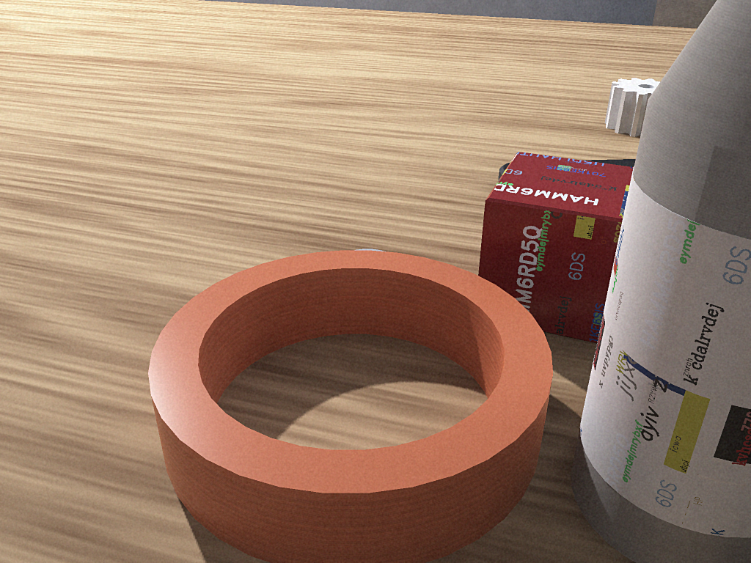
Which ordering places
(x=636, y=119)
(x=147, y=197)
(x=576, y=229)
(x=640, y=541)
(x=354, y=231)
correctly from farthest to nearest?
(x=636, y=119) → (x=147, y=197) → (x=354, y=231) → (x=576, y=229) → (x=640, y=541)

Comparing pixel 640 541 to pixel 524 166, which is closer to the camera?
pixel 640 541

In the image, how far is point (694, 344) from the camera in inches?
4.60

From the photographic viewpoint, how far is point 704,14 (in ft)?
7.63

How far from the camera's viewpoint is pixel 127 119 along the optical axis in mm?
409

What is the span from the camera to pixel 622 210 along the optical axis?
0.643 ft

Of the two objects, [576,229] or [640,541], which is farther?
[576,229]

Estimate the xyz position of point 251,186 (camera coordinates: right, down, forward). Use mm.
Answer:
(-58, -44, 321)

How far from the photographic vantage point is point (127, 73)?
0.50 meters

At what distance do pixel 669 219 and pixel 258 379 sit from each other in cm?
12.4

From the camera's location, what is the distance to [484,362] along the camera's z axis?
7.51 inches

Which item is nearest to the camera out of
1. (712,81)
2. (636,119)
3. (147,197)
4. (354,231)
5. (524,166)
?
(712,81)

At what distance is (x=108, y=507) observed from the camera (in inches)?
6.21

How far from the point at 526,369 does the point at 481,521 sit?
3.7 cm

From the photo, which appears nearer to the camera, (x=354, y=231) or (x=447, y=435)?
(x=447, y=435)

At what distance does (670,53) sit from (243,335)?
0.51 meters

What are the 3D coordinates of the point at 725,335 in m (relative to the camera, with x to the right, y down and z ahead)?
(0.058, 0.009, 0.113)

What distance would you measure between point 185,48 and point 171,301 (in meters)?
0.41

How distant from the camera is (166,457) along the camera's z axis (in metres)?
0.16

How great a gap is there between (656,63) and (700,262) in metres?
0.49

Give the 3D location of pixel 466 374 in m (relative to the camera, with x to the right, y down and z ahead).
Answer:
(0.026, 0.027, 0.201)

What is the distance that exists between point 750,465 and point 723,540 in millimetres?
20

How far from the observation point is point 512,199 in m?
0.20
